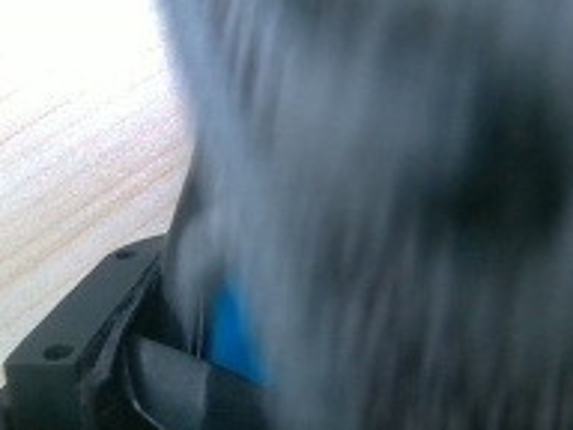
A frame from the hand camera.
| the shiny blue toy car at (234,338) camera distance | 71 mm |
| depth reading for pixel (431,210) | 73 mm |
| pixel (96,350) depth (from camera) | 70 mm |
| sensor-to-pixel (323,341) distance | 68 mm |
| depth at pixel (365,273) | 71 mm |
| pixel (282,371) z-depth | 67 mm |
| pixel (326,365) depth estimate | 67 mm |
